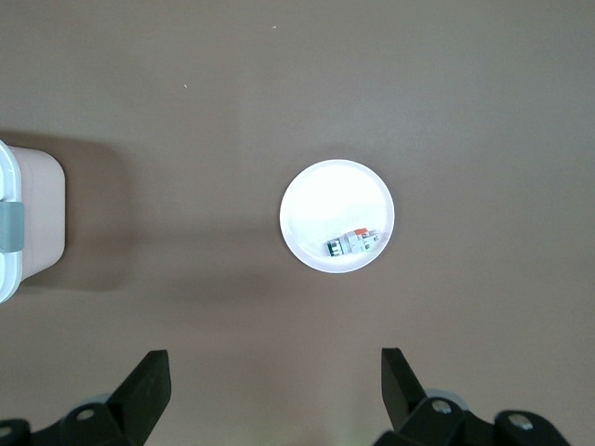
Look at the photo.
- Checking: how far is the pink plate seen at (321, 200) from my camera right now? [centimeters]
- 59.2cm
